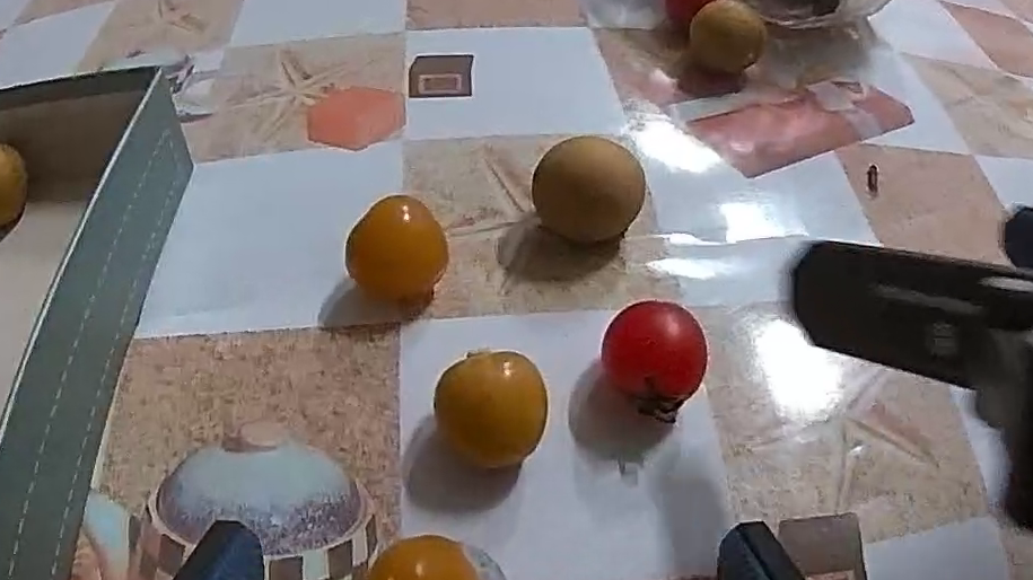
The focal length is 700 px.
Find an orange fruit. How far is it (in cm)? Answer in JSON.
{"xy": [397, 252], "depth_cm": 14.6}
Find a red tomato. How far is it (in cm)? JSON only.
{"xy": [654, 349], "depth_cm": 13.1}
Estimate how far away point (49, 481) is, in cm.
11.1
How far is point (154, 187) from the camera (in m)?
0.158
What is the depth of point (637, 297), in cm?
16.0
